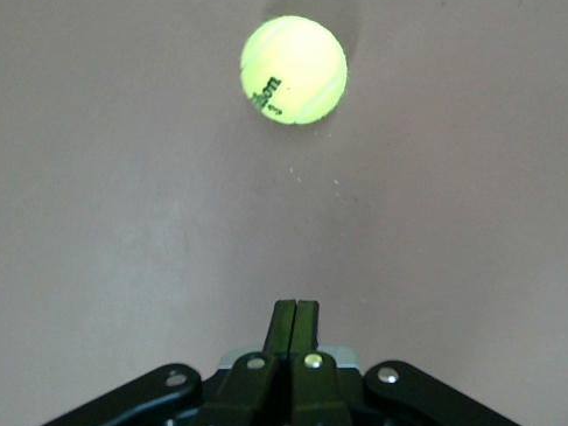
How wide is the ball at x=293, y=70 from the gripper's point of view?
Approximately 67 millimeters.
